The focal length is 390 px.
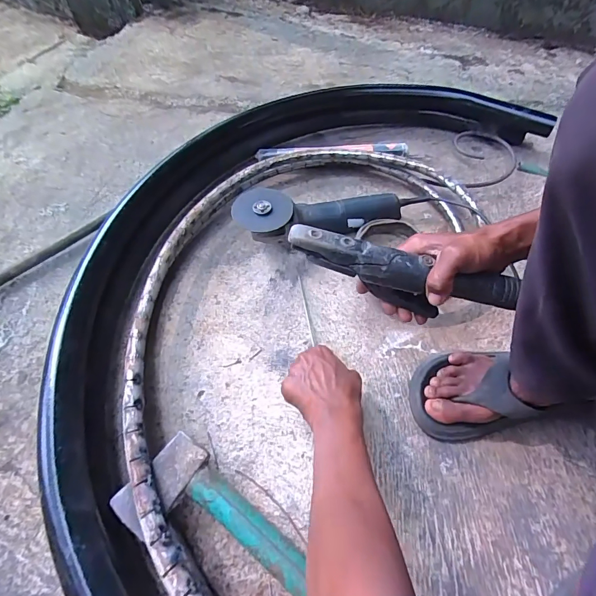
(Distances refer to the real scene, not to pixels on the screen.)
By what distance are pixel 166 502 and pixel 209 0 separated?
146.0 cm

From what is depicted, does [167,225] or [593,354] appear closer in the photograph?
[593,354]

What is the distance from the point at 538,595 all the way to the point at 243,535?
0.315 metres

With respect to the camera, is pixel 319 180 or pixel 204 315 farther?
pixel 319 180

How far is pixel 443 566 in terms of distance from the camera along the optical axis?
0.452 metres

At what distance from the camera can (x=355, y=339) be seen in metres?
0.587

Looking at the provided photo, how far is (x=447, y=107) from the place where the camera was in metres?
0.783

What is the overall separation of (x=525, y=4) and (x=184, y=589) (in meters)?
1.505

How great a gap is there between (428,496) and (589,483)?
0.200 metres

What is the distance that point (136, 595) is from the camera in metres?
0.400

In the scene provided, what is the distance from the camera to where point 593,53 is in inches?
39.65

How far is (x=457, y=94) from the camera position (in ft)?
2.488

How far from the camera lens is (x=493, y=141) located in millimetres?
800

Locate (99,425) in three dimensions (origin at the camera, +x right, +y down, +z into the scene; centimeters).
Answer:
(-24.2, 15.1, 51.5)

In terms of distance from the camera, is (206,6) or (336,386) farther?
(206,6)

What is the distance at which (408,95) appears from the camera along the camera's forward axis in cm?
78.3

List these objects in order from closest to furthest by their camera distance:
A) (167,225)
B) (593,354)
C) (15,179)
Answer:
(593,354) < (167,225) < (15,179)

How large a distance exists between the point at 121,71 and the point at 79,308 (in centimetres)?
81.5

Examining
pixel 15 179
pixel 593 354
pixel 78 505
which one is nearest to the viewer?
pixel 593 354

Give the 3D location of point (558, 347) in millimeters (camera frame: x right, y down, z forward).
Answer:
(241, 43, 350)

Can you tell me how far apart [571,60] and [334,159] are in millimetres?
878

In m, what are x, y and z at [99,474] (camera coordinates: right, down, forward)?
(-0.216, 0.189, 0.469)

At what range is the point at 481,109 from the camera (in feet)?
2.495
